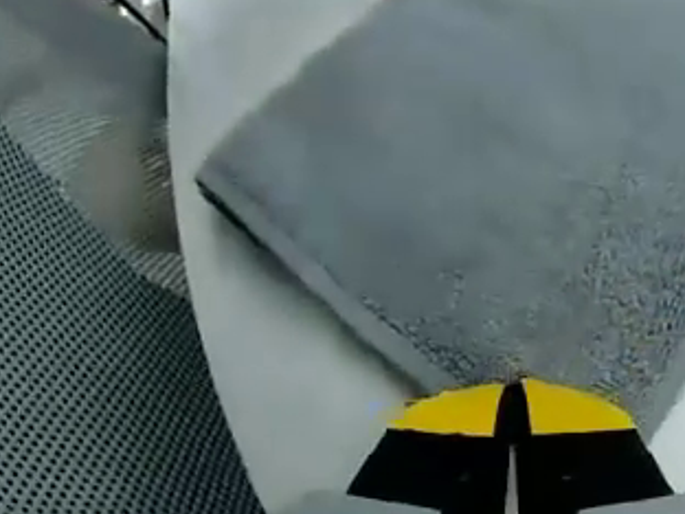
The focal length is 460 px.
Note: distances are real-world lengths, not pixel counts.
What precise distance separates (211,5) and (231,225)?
18.8cm

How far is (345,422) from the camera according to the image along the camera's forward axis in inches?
5.69

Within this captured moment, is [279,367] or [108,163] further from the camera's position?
[108,163]

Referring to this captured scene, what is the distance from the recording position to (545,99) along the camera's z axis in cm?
15.9

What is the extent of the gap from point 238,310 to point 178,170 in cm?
8.6

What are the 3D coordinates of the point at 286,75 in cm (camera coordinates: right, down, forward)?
(-3.2, -8.7, 21.9)

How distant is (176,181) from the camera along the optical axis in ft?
0.71

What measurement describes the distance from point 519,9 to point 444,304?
0.456ft

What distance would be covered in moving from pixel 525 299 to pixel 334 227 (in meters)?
0.07

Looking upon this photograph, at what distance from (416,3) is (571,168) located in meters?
0.12

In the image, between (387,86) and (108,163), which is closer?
(387,86)

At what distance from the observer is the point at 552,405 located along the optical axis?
0.09 meters

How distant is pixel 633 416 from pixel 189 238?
0.593 ft

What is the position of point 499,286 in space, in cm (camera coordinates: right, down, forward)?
(4.9, 1.0, 14.0)

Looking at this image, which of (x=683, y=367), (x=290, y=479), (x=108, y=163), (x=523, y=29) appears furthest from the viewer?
(x=108, y=163)

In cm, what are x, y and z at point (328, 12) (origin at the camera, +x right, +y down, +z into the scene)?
(-1.5, -13.1, 23.1)

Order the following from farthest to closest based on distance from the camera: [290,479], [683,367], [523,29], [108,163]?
[108,163], [523,29], [290,479], [683,367]

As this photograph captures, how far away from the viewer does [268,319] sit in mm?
169

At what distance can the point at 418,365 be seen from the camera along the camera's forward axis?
139 millimetres

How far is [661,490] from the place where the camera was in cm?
5.6

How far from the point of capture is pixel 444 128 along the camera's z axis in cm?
17.0

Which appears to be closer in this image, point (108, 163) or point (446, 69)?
point (446, 69)

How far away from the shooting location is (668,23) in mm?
151
